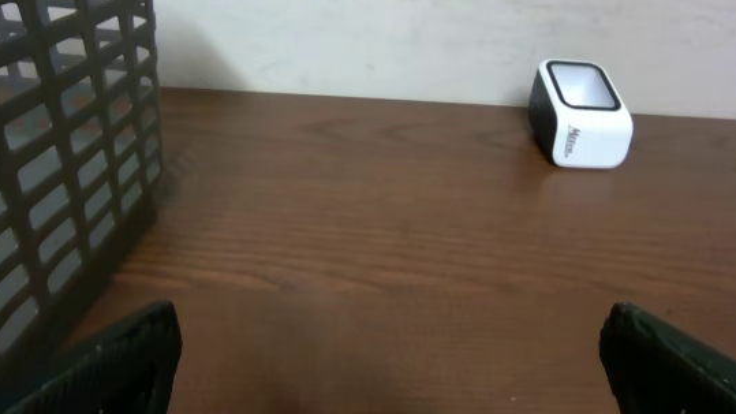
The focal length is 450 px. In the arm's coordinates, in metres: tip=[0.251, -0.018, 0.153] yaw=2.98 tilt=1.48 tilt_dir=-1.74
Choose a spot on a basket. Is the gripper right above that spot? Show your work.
Basket: pixel (55, 93)
Going straight down, the gripper lands: below the picture
Error right in the picture: about -0.160 m
Error up in the picture: about 0.134 m
Picture right, in the arm's axes = (cos(yaw), sin(yaw)) = (cos(2.98), sin(2.98)) = (-0.987, 0.161)
Picture up, in the arm's axes = (-sin(yaw), cos(yaw)) = (-0.161, -0.987)
Move = error right * picture right + error up * picture up = -0.160 * (-0.987, 0.161) + 0.134 * (-0.161, -0.987) = (0.136, -0.158) m
Target = tip + move = (0.251, -0.018) + (0.136, -0.158) = (0.387, -0.176) m
Distance to move = sqrt(0.136^2 + (-0.158)^2) = 0.208 m
Lined up (within 0.02 m)? 0.208 >= 0.02, so no
